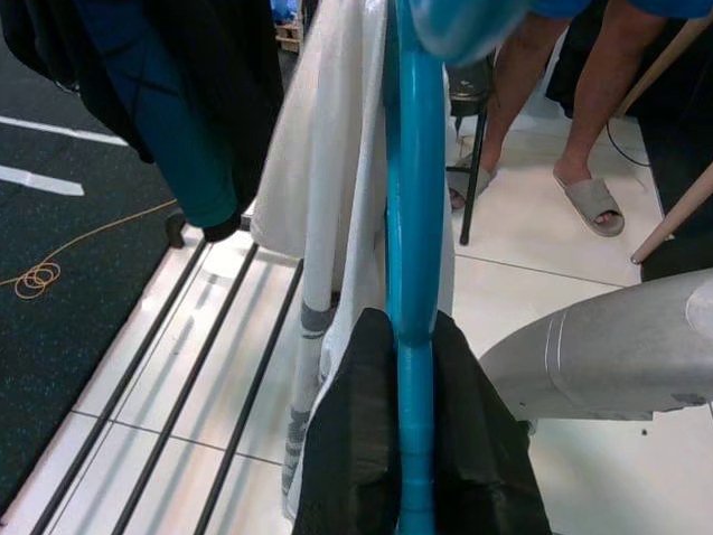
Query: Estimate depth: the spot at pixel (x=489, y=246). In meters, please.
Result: 1.052 m
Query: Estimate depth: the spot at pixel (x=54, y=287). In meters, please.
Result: 0.914 m
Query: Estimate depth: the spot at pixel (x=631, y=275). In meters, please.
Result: 1.030 m
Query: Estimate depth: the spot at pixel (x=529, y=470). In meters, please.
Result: 0.066 m
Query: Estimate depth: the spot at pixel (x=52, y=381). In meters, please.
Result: 0.792 m
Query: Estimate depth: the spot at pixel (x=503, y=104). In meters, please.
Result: 1.073 m
